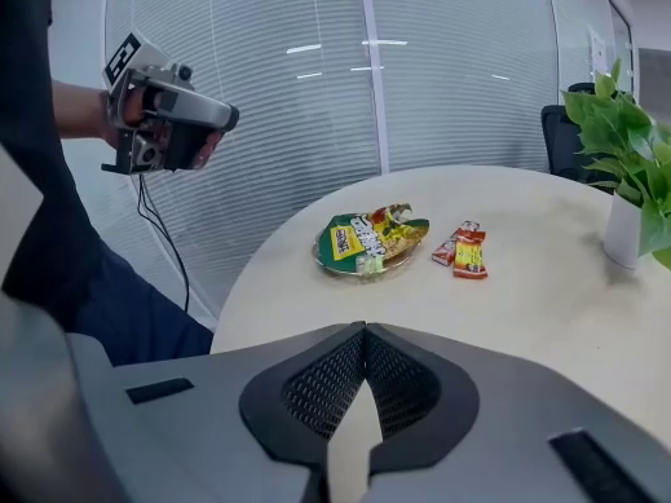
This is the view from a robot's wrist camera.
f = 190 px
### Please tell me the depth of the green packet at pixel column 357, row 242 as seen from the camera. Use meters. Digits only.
0.278

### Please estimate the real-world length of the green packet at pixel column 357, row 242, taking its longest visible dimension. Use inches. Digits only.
6.3

